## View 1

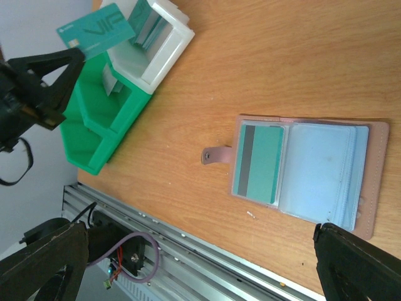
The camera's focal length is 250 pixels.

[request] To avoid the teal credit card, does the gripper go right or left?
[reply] right
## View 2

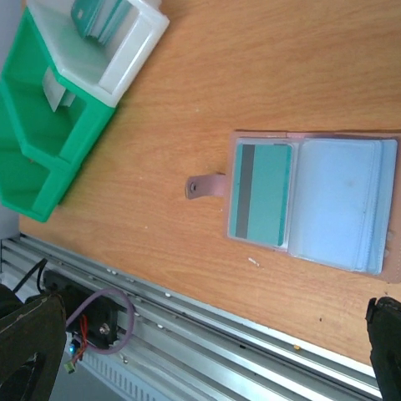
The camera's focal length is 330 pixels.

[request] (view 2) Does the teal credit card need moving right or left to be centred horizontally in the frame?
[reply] left
